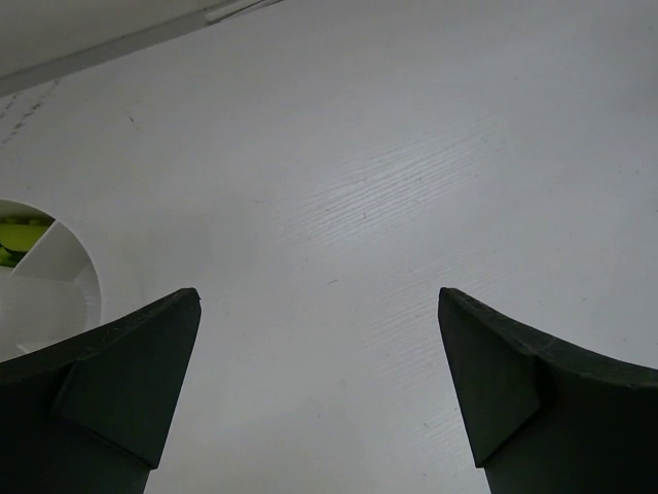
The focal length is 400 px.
- teleop check: sideways distance from claw to the small lime-green lego? I need it in cm.
= 21.4 to the left
- tcp to the small lime-green lego along the approach axis, how far
I need it in cm. Digits only.
= 10.7
